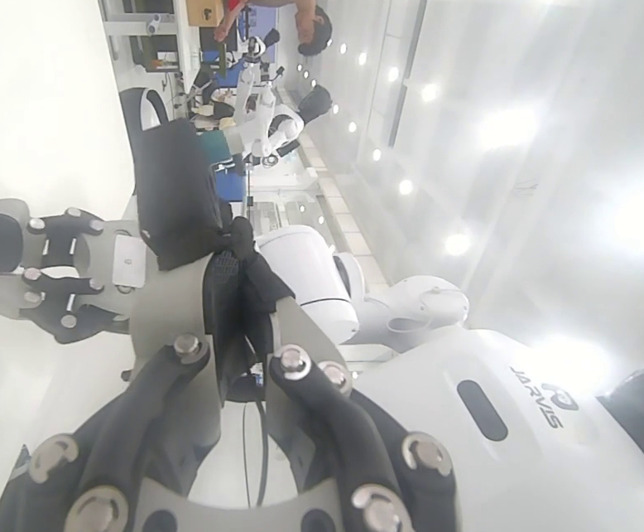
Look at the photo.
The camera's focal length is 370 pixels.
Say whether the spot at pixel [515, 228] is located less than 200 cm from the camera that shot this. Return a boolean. false
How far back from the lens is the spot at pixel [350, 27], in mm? ~6596 mm
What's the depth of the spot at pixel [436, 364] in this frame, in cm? ~50.2 cm
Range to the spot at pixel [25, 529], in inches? ~2.2 in
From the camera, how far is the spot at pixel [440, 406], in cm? ~45.4 cm
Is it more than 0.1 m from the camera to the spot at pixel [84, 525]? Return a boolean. false
